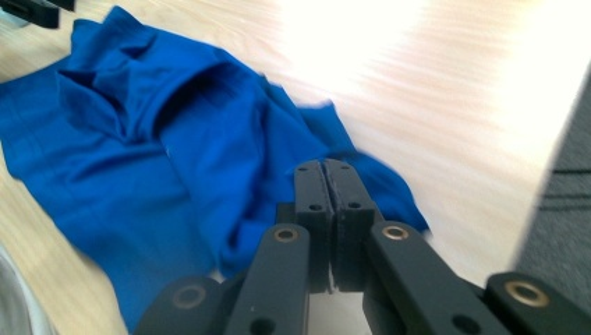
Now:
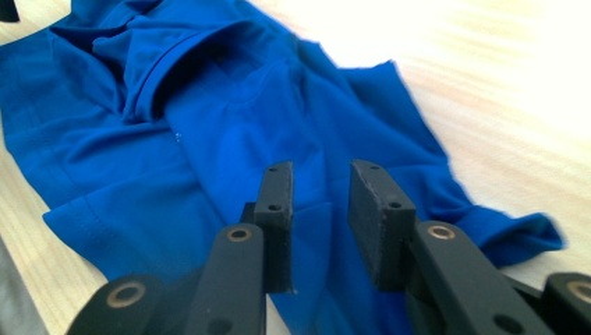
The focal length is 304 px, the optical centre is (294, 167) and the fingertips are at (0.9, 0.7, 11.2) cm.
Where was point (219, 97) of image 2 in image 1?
[205, 120]
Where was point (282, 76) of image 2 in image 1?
[253, 105]
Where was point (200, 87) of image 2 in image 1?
[189, 113]
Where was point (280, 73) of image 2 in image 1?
[252, 102]
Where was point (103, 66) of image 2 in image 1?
[104, 99]
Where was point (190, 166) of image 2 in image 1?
[180, 180]
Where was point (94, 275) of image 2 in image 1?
[92, 274]
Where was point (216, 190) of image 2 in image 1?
[203, 199]
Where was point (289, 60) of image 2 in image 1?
[258, 93]
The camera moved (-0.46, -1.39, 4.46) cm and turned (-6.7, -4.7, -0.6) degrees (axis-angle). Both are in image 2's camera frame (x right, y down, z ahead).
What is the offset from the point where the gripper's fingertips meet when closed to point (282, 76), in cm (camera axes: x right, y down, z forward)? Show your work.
Match in image 1: (253, 105)
Lens distortion: small
Corrected for the turn = (253, 105) rotated by (6.7, 4.7, 0.6) degrees = (278, 67)
Disparity in y = 67 − 76 = -9 px, too small to triangulate
Depth by eye ≈ 16.5 cm
Right of the camera = (x − centre x) × depth ÷ focal length = (282 − 294) × 16.5 ÷ 304 = -0.7 cm
Down from the camera = (y − centre y) × depth ÷ focal length = (76 − 167) × 16.5 ÷ 304 = -4.9 cm
Offset = (right, down, depth) − fingertips = (-0.7, -4.9, 16.5) − (0.9, 0.7, 11.2) = (-1.6, -5.6, 5.3) cm
If I closed now, would that point be between the fingertips? no
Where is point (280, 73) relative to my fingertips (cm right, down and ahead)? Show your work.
Match in image 1: (252, 102)
Lens distortion: small
Corrected for the turn = (252, 102) rotated by (6.7, 4.7, 0.6) degrees = (277, 64)
Disparity in y = 64 − 73 = -9 px, too small to triangulate
Depth by eye ≈ 16.7 cm
Right of the camera = (x − centre x) × depth ÷ focal length = (280 − 294) × 16.7 ÷ 304 = -0.8 cm
Down from the camera = (y − centre y) × depth ÷ focal length = (73 − 167) × 16.7 ÷ 304 = -5.2 cm
Offset = (right, down, depth) − fingertips = (-0.8, -5.2, 16.7) − (0.9, 0.7, 11.2) = (-1.7, -5.9, 5.5) cm
If I closed now, would that point be between the fingertips? no
